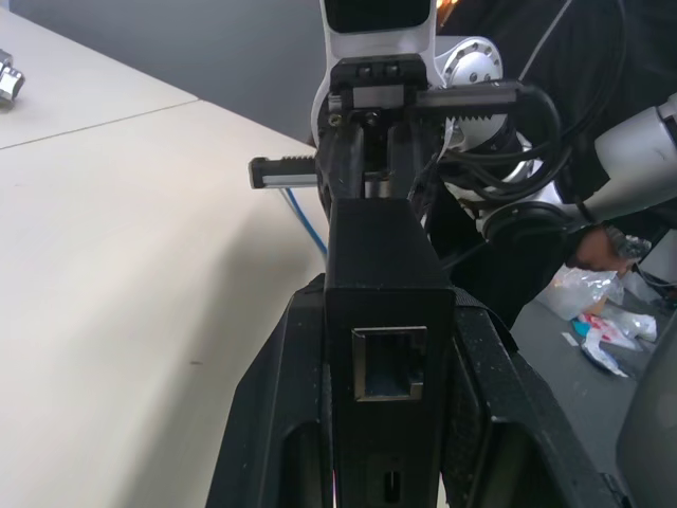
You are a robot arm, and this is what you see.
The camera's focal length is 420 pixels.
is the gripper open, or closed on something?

closed on something

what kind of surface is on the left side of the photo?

a plain white tabletop

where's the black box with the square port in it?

between the gripper's fingers

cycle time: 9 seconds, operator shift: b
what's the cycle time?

the cycle time is 9 seconds.

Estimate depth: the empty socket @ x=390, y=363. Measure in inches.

3 in.

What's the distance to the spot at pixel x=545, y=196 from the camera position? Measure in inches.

13 in.

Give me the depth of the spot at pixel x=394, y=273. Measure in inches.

3 in.

